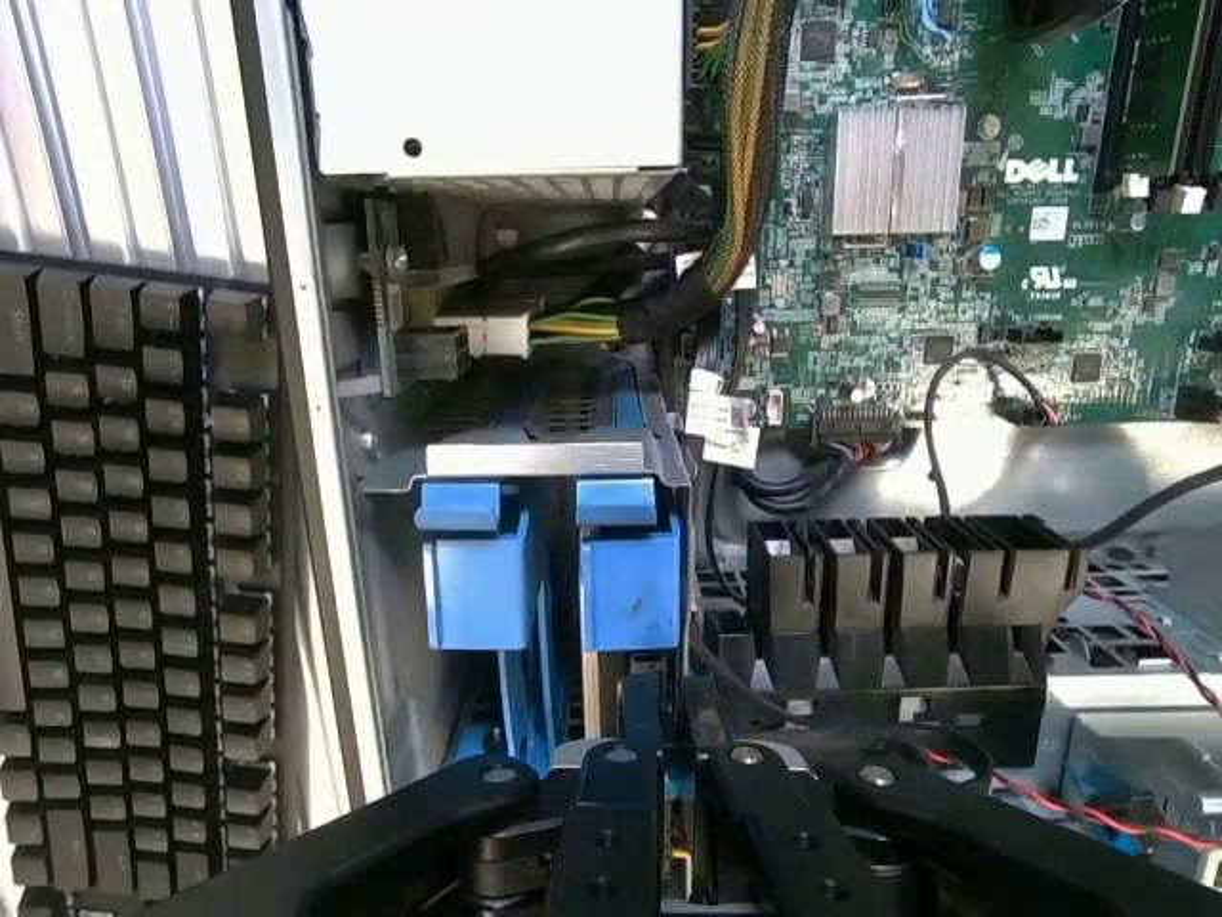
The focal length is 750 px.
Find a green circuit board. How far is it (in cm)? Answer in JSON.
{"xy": [860, 316], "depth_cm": 28.2}
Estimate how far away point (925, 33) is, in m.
0.25
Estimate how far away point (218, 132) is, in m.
0.28
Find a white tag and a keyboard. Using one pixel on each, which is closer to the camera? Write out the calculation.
White tag: pixel (736, 449), depth ≈ 23.7 cm
Keyboard: pixel (138, 526), depth ≈ 29.3 cm
Depths: 23.7 < 29.3
Answer: white tag
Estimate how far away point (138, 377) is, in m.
0.28
